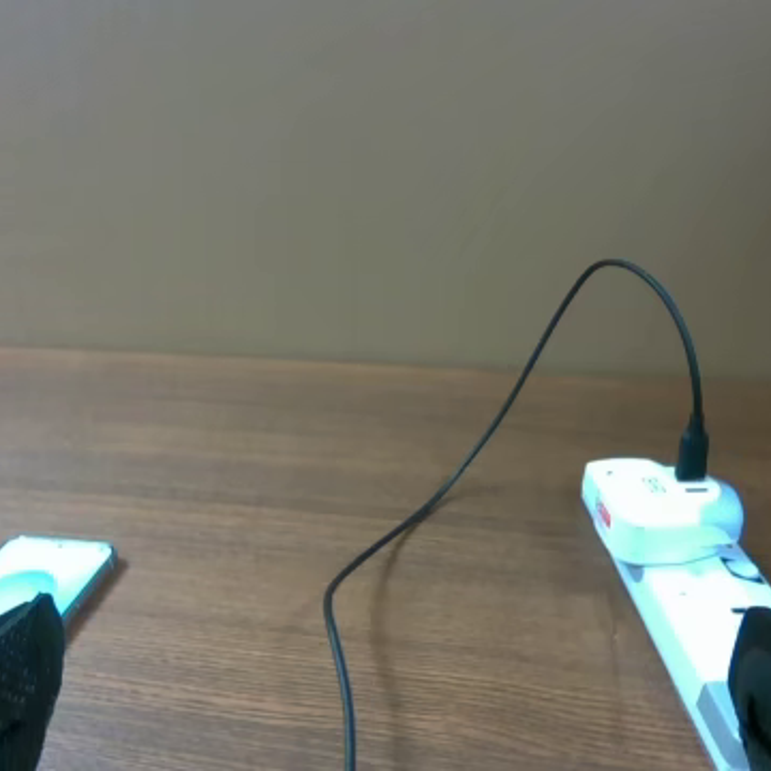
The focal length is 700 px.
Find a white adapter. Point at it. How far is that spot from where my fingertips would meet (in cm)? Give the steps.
Where the fingertips would meet: pixel (396, 638), depth ~ 9.5 cm
White adapter: pixel (669, 521), depth ~ 34.5 cm
Ahead = object depth - fingertip depth = 34.5 - 9.5 = 25.0 cm
Right of the fingertips ~ 13.5 cm
Down from the fingertips ~ 3.4 cm
Total distance = sqrt(ahead**2 + right**2 + down**2) = sqrt(25.0**2 + 13.5**2 + 3.4**2) = 28.6 cm
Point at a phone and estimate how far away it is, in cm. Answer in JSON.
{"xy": [58, 566], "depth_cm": 37.5}
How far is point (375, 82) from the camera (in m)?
0.552
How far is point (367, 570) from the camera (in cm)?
38.9
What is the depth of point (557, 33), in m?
0.523
